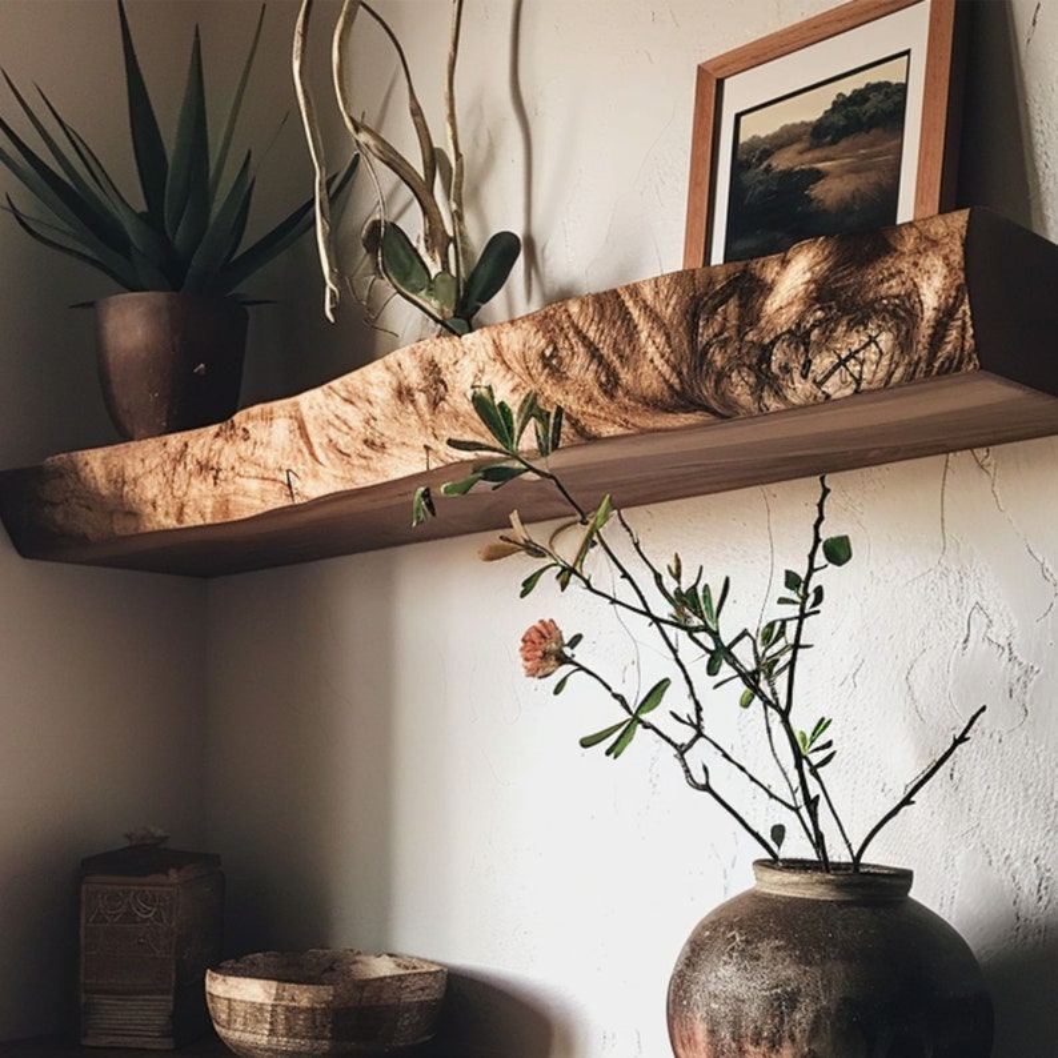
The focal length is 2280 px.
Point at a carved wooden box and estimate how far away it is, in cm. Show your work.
Pixel: (147, 945)
Opposite edges: (133, 1046), (160, 844)
Span in pixels = sqrt((160 - 133)**2 + (1046 - 844)**2) = 204 px
Real span ~ 19.8 cm
Depth = focal length * real span / span in pixels = 2280 * 19.8 / 204 = 221.3 cm
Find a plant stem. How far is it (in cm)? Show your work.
Pixel: (917, 786)
Opposite edges: (853, 869), (986, 706)
Span in pixels = sqrt((986 - 853)**2 + (869 - 706)**2) = 210 px
Real span ~ 15.9 cm
Depth = focal length * real span / span in pixels = 2280 * 15.9 / 210 = 172.6 cm
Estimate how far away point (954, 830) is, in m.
1.800
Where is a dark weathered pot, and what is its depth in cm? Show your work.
Pixel: (169, 360)
Opposite edges: (100, 377), (245, 341)
Span in pixels = sqrt((245 - 100)**2 + (377 - 341)**2) = 149 px
Real span ~ 14.8 cm
Depth = focal length * real span / span in pixels = 2280 * 14.8 / 149 = 226.5 cm
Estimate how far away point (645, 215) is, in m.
2.038
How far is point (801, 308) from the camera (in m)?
1.606
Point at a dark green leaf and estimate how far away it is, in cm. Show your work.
Pixel: (189, 164)
Opposite edges: (184, 257), (197, 31)
Span in pixels = sqrt((197 - 184)**2 + (257 - 31)**2) = 226 px
Real span ~ 22.5 cm
Depth = focal length * real span / span in pixels = 2280 * 22.5 / 226 = 227.0 cm
